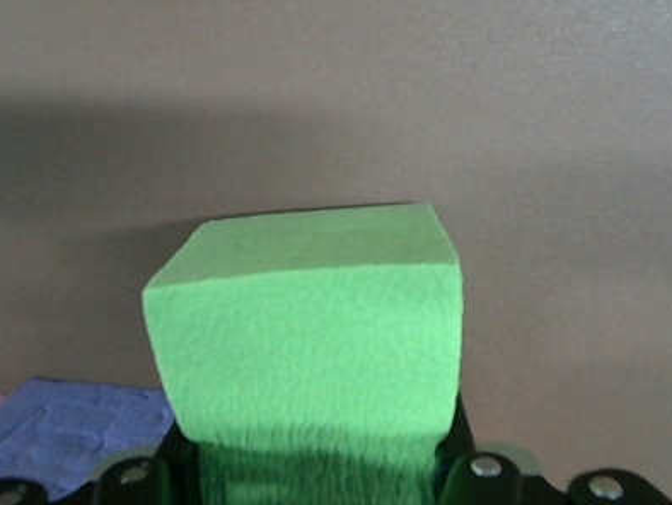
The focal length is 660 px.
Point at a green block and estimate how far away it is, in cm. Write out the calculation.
Pixel: (304, 330)
Edges: (169, 399), (458, 381)
Span in the image = sqrt((458 - 169)**2 + (399 - 381)**2) = 290 px
True span ~ 5.4 cm
Distance from the camera = focal length * true span / span in the image = 660 * 5.4 / 290 = 12.3 cm
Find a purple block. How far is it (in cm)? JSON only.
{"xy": [53, 432], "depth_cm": 17.1}
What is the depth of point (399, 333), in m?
0.121
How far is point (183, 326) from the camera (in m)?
0.120
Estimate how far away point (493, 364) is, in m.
0.196
